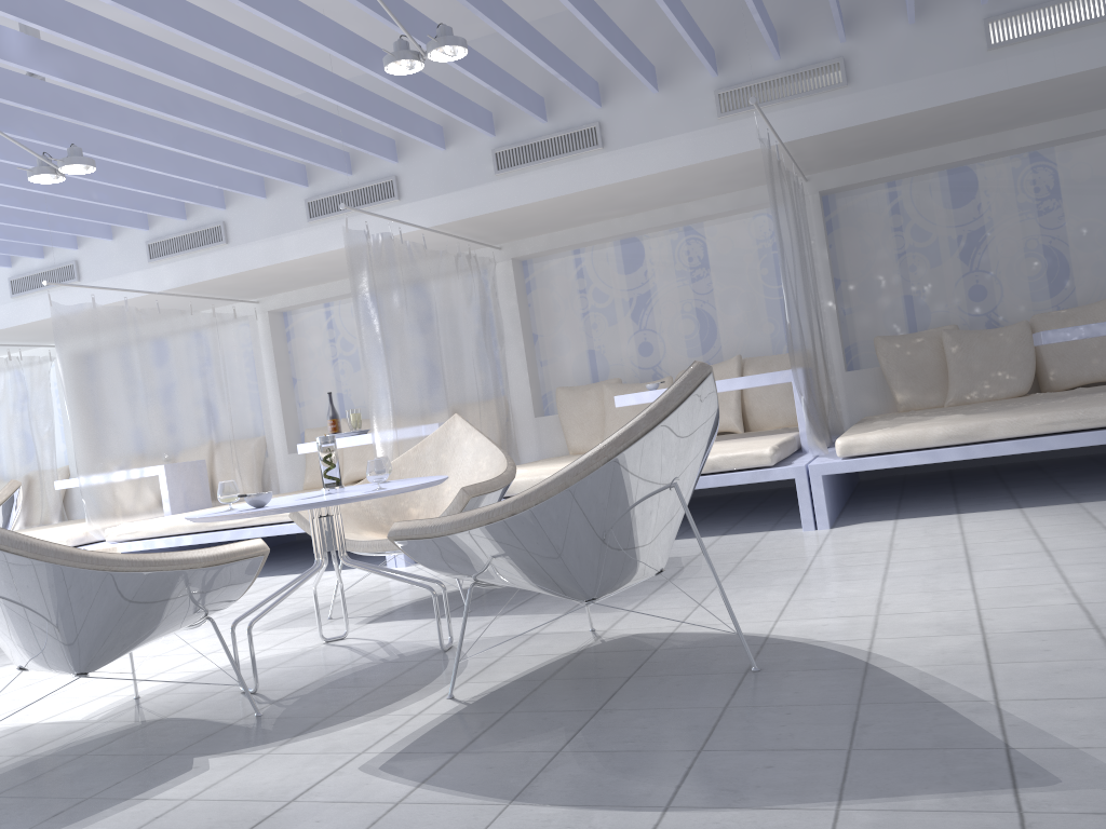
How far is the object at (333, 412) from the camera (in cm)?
646.1
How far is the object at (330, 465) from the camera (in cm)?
310.9
